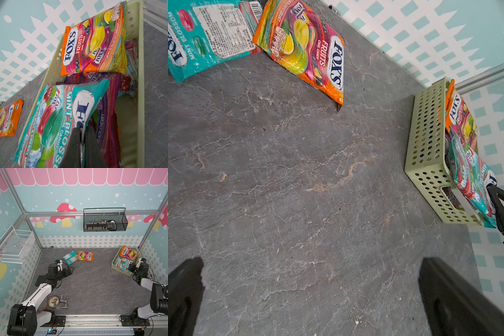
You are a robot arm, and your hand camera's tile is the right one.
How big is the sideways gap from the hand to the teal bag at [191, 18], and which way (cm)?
It comes to 11.3 centimetres left.
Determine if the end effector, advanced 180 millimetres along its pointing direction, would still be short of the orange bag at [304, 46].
yes
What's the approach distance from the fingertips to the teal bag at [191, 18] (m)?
About 0.186 metres, forward only.
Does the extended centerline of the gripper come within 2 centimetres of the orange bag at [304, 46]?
no
